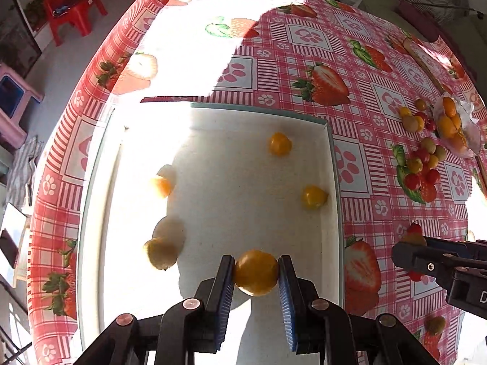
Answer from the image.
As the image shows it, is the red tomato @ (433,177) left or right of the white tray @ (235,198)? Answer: right
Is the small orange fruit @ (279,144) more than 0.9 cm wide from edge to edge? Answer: yes
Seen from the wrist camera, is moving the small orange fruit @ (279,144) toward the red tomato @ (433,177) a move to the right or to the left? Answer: right
